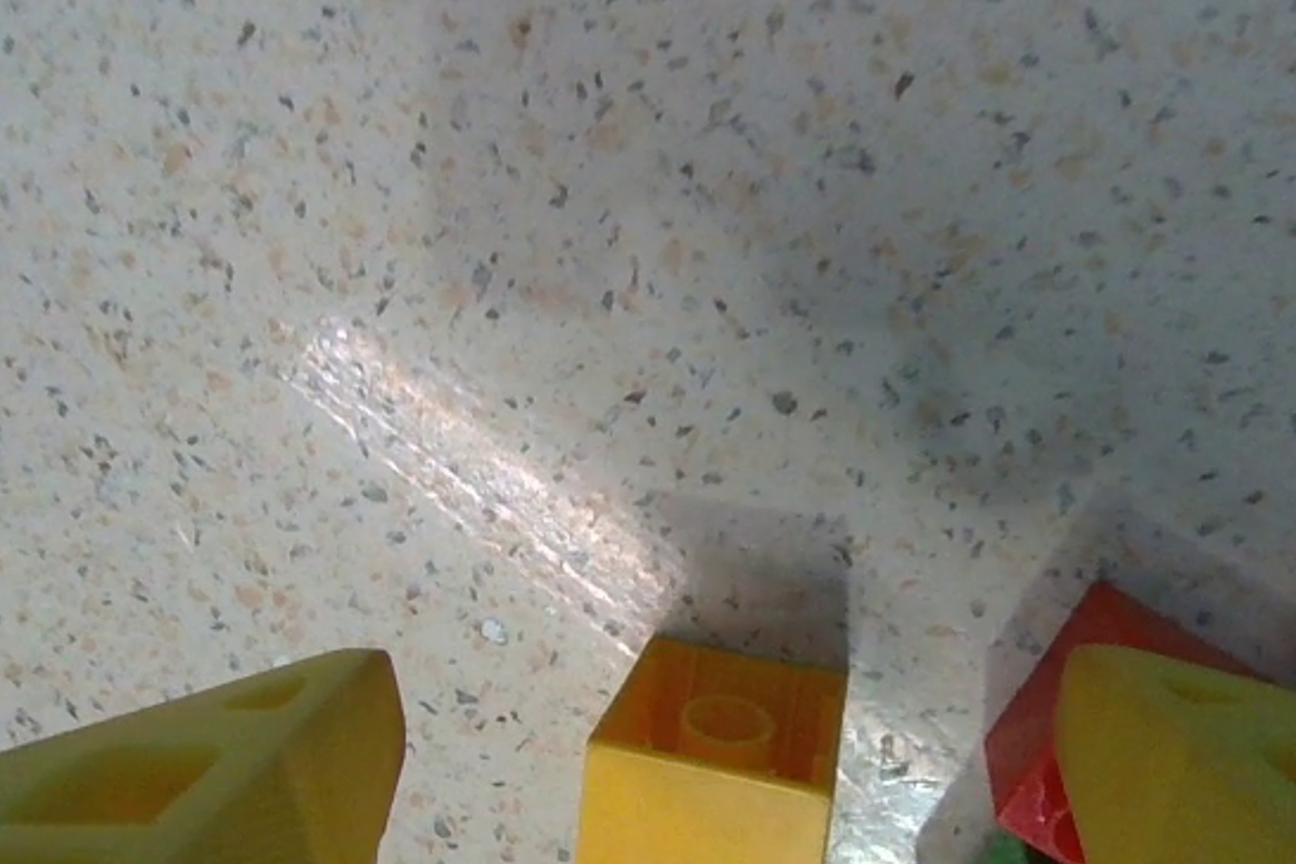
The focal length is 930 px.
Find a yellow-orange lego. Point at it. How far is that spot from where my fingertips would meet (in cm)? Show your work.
Where the fingertips would meet: pixel (727, 696), depth ~ 9.3 cm
Yellow-orange lego: pixel (713, 751), depth ~ 11.7 cm
Ahead = object depth - fingertip depth = 11.7 - 9.3 = 2.4 cm
Right of the fingertips ~ -0.1 cm
Down from the fingertips ~ 1.6 cm
Total distance = sqrt(ahead**2 + right**2 + down**2) = sqrt(2.4**2 + (-0.1)**2 + 1.6**2) = 2.9 cm
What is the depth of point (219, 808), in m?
0.063
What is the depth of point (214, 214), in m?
0.153
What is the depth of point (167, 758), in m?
0.071
